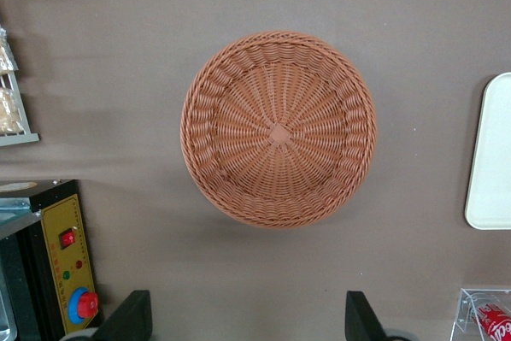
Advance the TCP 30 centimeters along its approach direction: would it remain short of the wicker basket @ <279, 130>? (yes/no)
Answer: yes
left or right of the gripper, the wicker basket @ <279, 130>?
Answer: right
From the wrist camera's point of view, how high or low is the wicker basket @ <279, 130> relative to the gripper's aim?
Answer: up: 8.5 centimeters
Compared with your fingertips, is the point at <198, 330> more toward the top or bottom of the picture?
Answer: bottom
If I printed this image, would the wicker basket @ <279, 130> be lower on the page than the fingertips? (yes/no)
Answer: no
